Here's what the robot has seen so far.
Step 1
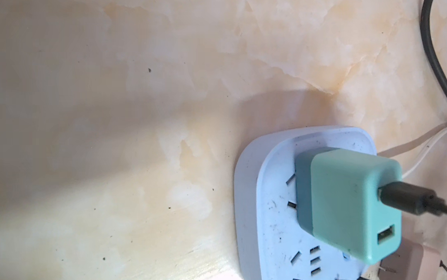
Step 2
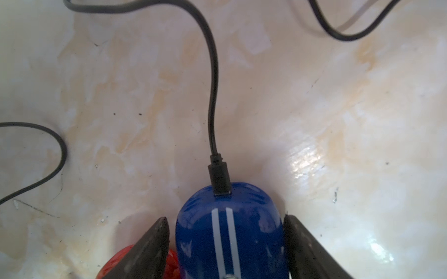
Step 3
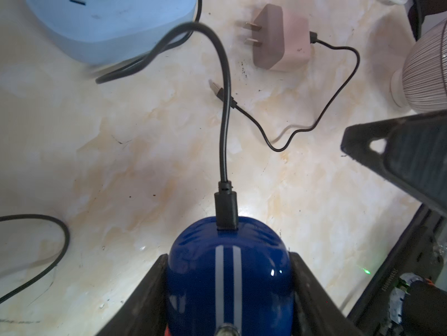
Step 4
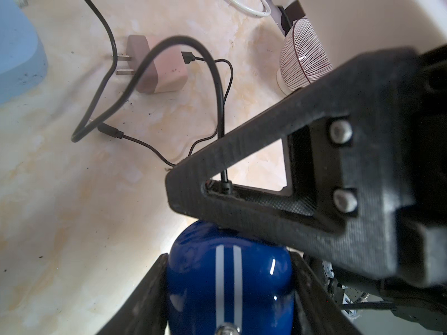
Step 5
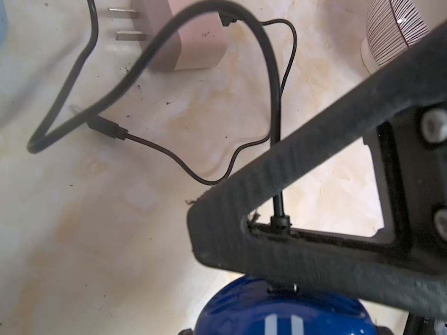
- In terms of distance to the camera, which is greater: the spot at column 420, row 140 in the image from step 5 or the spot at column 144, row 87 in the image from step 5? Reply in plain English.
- Farther: the spot at column 144, row 87 in the image from step 5
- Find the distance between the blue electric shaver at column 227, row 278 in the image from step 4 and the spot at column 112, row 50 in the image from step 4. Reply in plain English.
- About 8.1 inches.
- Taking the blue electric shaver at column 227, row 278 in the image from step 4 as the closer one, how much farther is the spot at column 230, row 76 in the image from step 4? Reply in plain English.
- Around 7.1 inches, I think.
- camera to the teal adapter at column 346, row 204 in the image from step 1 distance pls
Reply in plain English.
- Roughly 4.5 inches from the viewpoint.
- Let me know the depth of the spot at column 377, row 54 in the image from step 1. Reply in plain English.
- Roughly 8.4 inches from the viewpoint.
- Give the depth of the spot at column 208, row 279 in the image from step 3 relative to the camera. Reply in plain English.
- 2.8 inches.
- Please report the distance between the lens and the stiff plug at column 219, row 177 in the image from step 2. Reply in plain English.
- It's about 3.4 inches away.
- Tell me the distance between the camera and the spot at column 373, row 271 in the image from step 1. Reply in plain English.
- Roughly 9.0 inches.
